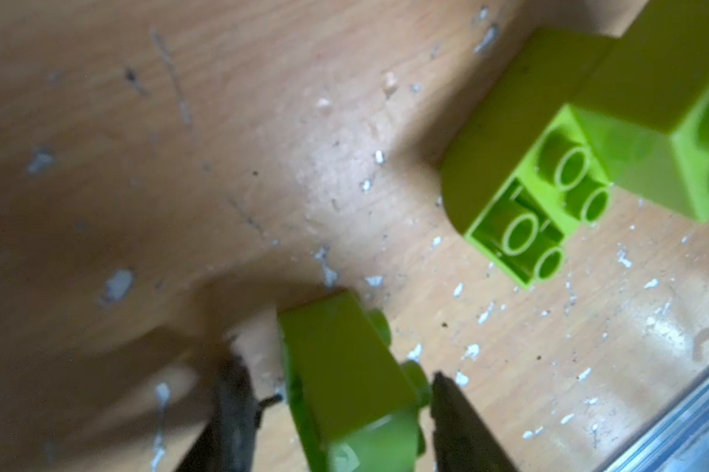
Prompt: Which gripper side, left or right, should face the lime green lego brick at (703,84) for a sideways push, as the camera sees it?
a: left
b: right
Response: b

Prompt: Which sideways nudge to the lime green lego brick at (703,84) is the risky one with the lime green studded plastic brick at (523,179) nearby, right or left from the camera's view?
a: right
b: left
Response: b

Prompt: In an unaltered print of this photo, which half, right or left, should you tell a friend to check for the lime green studded plastic brick at (523,179)?
a: right
b: left
Response: a

